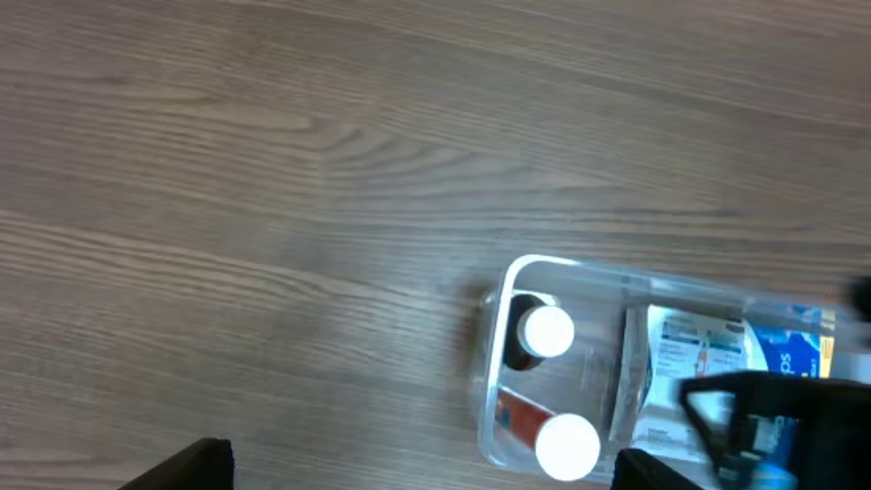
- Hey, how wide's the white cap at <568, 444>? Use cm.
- 3.4 cm.
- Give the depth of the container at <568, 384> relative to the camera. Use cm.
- 41.2 cm.
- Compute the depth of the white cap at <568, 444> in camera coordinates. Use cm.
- 26.7 cm.
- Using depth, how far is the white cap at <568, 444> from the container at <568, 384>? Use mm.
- 151 mm.
